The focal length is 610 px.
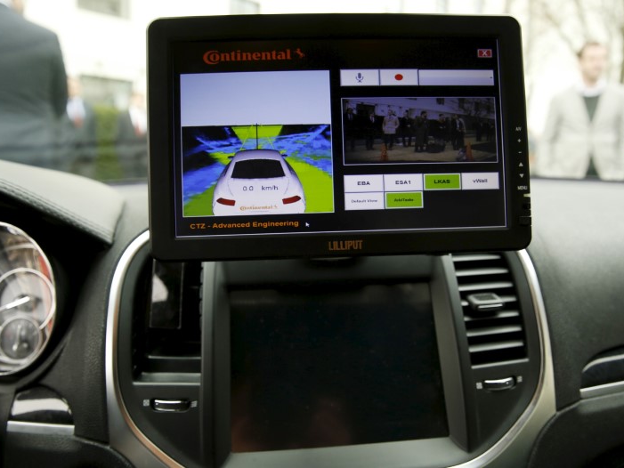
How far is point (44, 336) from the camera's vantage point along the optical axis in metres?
1.48

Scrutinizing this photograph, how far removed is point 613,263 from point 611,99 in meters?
1.00

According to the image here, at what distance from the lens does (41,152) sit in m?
2.19

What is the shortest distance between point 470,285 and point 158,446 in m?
0.88

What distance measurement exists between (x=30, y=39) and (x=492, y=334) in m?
1.86

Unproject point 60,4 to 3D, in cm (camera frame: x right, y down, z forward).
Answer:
(-94, -86, 228)

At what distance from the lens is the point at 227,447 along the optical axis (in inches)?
55.5

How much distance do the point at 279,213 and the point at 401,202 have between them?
0.26 m

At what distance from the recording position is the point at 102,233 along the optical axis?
1518 mm

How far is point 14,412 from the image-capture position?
1.48 metres

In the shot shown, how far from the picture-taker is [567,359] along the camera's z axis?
1595 mm

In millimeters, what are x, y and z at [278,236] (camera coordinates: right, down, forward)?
(-70, 5, 1257)

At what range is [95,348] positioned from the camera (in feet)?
4.77

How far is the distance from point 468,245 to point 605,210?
1.06 metres

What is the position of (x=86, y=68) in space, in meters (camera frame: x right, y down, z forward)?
(-0.88, -0.65, 2.36)

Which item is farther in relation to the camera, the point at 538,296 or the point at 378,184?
the point at 538,296

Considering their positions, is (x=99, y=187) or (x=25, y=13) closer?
(x=99, y=187)

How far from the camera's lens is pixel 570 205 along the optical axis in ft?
6.79

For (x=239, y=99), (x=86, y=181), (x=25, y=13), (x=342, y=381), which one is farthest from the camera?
(x=25, y=13)

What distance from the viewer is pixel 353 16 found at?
1.23 metres

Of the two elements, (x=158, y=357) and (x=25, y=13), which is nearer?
(x=158, y=357)

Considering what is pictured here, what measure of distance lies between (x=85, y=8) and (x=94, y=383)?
1.90 meters

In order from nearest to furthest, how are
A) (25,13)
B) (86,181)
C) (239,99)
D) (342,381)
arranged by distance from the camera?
(239,99)
(342,381)
(86,181)
(25,13)
